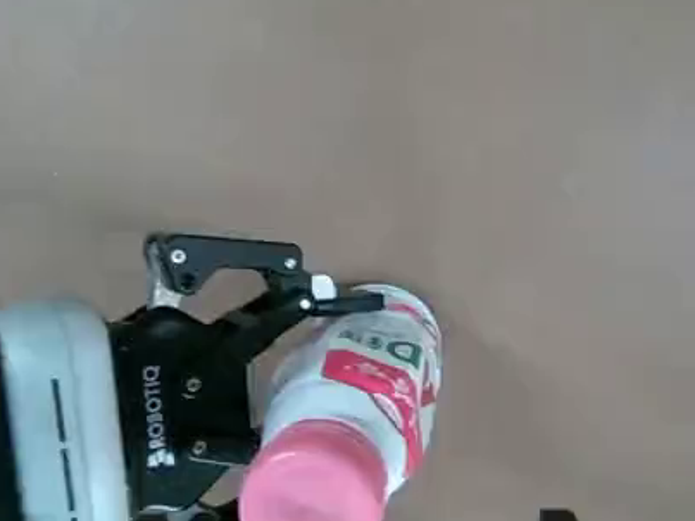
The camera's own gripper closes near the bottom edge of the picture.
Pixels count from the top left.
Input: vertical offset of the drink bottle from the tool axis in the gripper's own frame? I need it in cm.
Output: up: 1.1
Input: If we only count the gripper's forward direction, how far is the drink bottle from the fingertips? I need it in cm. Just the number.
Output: 5.3
